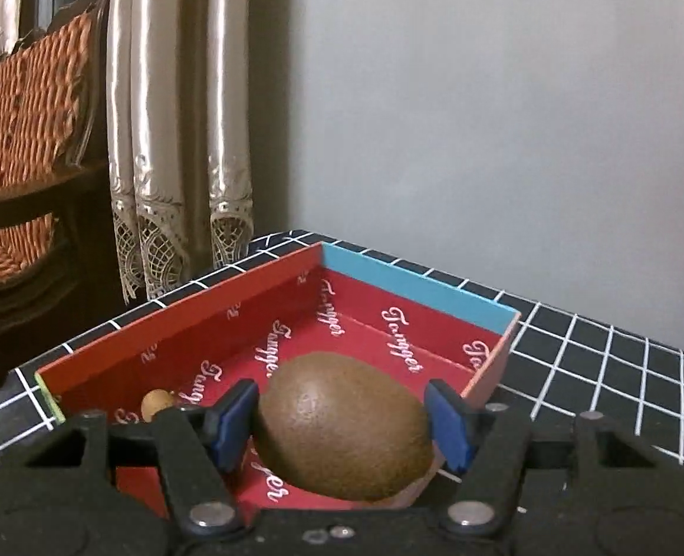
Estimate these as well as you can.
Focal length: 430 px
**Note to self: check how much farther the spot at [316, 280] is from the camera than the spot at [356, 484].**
approximately 24.6 cm

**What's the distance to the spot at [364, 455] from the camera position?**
approximately 10.7 cm

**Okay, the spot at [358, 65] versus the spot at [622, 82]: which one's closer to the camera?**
the spot at [622, 82]

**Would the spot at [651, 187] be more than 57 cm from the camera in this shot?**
no

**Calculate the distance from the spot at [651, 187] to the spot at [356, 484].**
approximately 38.7 cm

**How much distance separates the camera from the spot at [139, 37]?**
approximately 44.1 cm

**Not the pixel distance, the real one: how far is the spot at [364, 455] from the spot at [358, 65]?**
approximately 47.5 cm

